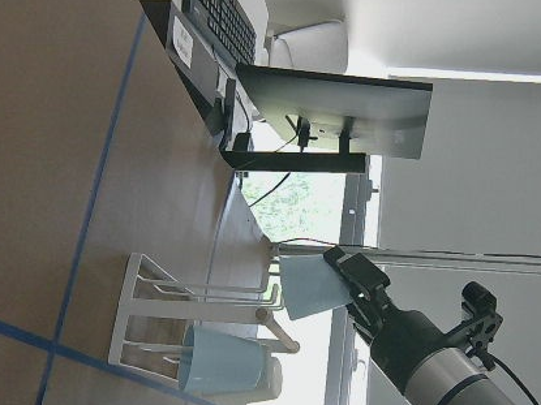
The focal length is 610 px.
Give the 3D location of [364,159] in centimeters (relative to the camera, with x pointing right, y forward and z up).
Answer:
(18.5, 119.3, 8.5)

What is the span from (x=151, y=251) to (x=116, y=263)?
0.313 feet

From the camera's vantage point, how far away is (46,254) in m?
0.56

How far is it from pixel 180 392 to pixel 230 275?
0.27 meters

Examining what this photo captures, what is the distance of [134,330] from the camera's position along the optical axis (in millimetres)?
746

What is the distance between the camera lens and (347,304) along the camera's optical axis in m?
0.64

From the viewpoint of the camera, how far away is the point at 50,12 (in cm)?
56.1

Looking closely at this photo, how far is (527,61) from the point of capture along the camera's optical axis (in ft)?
8.62

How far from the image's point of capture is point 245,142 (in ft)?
4.82

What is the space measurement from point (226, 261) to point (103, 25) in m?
0.54

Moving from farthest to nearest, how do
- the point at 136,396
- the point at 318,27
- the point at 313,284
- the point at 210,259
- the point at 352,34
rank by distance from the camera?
the point at 352,34 > the point at 318,27 > the point at 210,259 > the point at 136,396 > the point at 313,284

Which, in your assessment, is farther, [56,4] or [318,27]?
[318,27]

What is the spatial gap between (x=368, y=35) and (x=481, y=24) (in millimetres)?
471

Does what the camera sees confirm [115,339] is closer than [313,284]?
No

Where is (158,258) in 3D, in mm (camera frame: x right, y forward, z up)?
(-146, 806, -74)

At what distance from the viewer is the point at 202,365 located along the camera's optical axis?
25.73 inches

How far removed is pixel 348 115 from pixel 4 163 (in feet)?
2.31

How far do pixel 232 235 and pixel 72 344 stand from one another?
542 mm

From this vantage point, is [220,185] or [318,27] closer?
[220,185]

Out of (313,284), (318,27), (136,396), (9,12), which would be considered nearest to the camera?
(9,12)

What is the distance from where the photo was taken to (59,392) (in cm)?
58.9

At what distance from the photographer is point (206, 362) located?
2.152ft

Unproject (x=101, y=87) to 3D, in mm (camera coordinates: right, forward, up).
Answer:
(-173, 650, 117)
